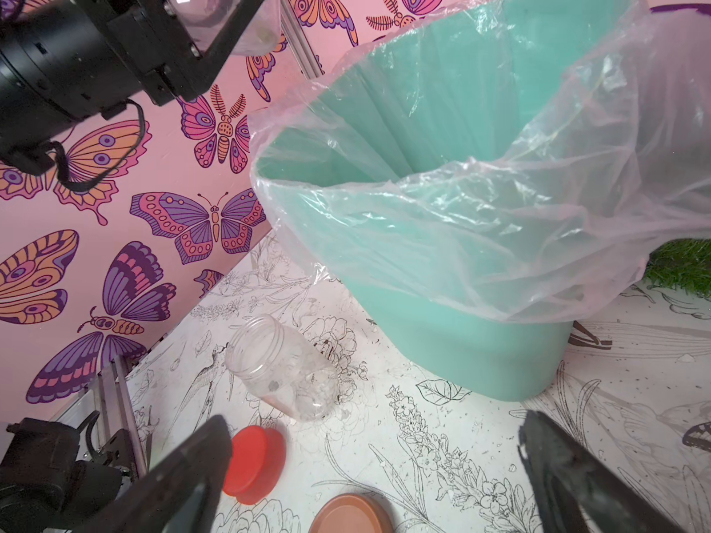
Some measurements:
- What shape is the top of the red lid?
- Round
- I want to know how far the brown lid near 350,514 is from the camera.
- That's 276 mm.
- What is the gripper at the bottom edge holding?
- Nothing
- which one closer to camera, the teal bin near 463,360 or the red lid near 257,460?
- I'd say the teal bin.
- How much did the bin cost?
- I can't tell the bin's price from the photo.
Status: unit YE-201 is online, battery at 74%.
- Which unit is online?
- YE-201
